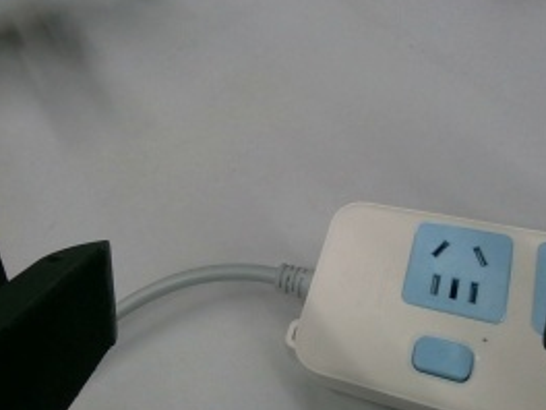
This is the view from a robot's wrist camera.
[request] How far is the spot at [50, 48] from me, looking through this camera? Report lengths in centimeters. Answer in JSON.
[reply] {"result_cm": 35.4}
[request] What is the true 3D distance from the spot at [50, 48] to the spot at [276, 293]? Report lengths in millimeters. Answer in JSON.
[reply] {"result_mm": 281}
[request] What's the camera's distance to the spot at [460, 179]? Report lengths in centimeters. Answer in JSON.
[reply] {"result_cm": 20.8}
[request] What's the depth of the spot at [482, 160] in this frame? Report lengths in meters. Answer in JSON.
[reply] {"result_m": 0.211}
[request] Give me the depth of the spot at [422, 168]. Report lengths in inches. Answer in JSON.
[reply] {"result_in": 8.5}
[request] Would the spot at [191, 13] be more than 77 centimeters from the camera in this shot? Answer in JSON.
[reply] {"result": false}
